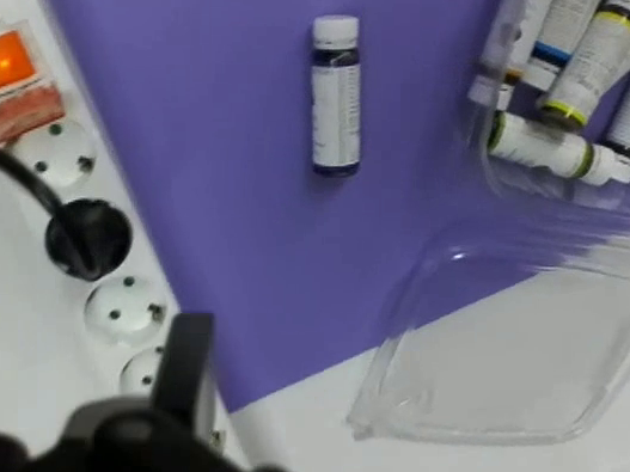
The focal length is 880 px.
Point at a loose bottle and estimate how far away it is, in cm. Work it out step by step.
Position in the image: (336, 96)
Edge pixels: (334, 16), (337, 175)
Apparent size = sqrt((337 - 334)**2 + (175 - 16)**2) = 159 px
Real size ~ 7.8 cm
Distance from the camera = focal length * real size / apparent size = 880 * 7.8 / 159 = 43.2 cm
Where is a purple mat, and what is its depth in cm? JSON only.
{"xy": [238, 116], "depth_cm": 44.4}
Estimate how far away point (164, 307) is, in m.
0.442
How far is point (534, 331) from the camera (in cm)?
54.4
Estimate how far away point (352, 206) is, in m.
0.478
